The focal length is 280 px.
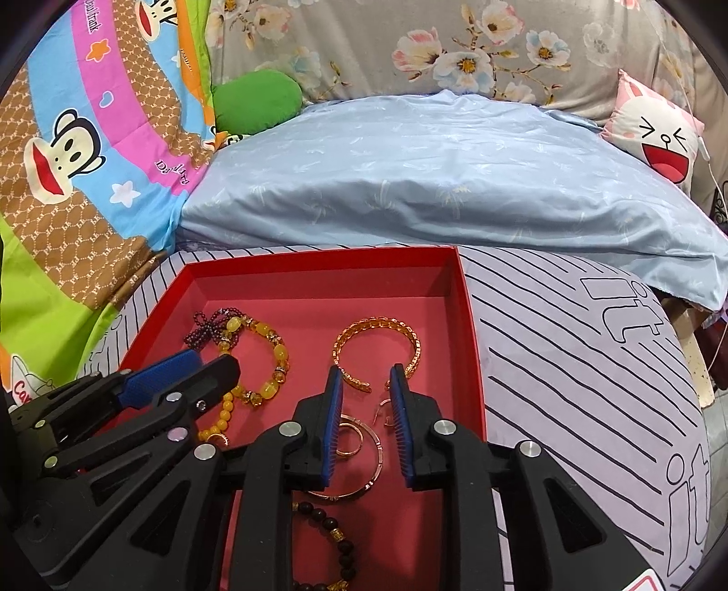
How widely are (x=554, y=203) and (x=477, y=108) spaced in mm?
629

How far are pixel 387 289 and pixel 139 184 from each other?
1.695 ft

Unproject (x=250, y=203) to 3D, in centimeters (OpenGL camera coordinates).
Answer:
(-16.5, 14.7, -36.3)

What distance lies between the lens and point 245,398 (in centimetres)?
17.5

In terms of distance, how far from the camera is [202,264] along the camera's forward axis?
224 millimetres

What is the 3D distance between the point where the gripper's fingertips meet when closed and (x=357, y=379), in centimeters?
5.3

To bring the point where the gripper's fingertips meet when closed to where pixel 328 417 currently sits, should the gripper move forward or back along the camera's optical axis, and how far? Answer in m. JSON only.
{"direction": "back", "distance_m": 0.042}

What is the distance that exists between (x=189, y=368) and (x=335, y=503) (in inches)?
4.36

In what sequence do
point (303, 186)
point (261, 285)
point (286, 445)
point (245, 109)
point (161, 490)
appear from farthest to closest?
1. point (245, 109)
2. point (303, 186)
3. point (261, 285)
4. point (286, 445)
5. point (161, 490)

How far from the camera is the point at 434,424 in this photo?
77mm

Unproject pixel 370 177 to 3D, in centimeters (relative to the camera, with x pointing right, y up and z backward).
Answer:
(0.6, 16.1, -32.7)

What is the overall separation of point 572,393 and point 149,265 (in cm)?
54.3

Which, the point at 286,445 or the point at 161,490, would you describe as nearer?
the point at 161,490

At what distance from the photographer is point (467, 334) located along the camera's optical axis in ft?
0.481

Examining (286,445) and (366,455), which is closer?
(286,445)

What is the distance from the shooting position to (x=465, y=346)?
0.148m

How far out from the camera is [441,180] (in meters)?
0.307

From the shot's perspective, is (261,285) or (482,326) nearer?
(482,326)

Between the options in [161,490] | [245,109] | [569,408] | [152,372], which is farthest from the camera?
[245,109]

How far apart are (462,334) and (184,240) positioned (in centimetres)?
48.8

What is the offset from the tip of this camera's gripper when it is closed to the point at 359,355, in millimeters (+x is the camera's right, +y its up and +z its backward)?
(-6, 2, -64)

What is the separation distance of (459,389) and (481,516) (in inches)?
4.40

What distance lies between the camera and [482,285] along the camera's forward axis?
222mm

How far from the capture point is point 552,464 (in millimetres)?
55

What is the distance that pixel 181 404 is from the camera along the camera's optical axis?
0.082m

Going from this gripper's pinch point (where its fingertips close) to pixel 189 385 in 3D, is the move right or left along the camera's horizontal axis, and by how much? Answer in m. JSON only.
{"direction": "left", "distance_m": 0.078}

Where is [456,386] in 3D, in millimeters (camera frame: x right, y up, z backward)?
(55, -49, -162)
